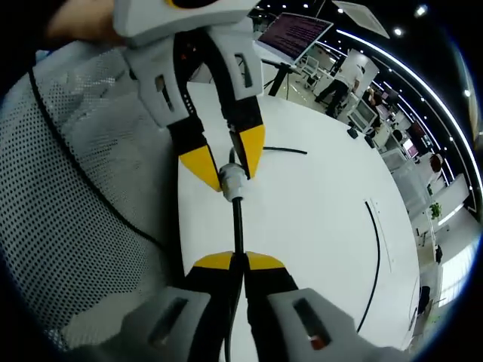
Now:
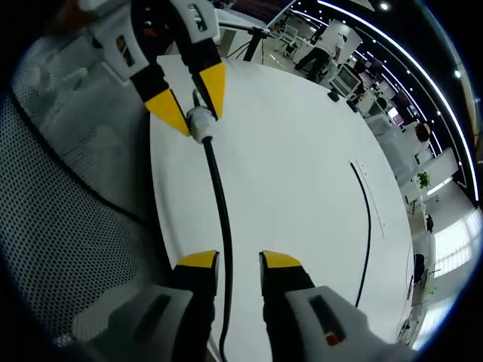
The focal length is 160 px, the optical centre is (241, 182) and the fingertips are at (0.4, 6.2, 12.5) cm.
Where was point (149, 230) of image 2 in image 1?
[164, 251]
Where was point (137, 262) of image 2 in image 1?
[147, 275]
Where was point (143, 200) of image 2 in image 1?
[165, 226]
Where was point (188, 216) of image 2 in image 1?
[209, 250]
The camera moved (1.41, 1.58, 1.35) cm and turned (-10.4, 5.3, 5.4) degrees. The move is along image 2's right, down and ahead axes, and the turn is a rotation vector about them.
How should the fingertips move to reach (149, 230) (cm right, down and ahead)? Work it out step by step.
Same point in image 1: (164, 251)
Lens distortion: too large to triangulate
Depth by eye ≈ 17.3 cm
Right of the camera ≈ -11.8 cm
Down from the camera ≈ 6.1 cm
From the fingertips = (right, down, depth) - fingertips = (-11.8, 6.1, 17.3) - (0.4, 6.2, 12.5) = (-12.2, -0.1, 4.8) cm
Would closing now pinch that exact spot? no
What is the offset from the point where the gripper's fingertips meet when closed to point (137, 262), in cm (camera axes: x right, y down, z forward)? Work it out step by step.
Same point in image 1: (147, 275)
Lens distortion: too large to triangulate
Depth by eye ≈ 13.1 cm
Right of the camera ≈ -11.3 cm
Down from the camera ≈ 8.7 cm
From the fingertips = (right, down, depth) - fingertips = (-11.3, 8.7, 13.1) - (0.4, 6.2, 12.5) = (-11.7, 2.5, 0.6) cm
Would closing now pinch that exact spot? no
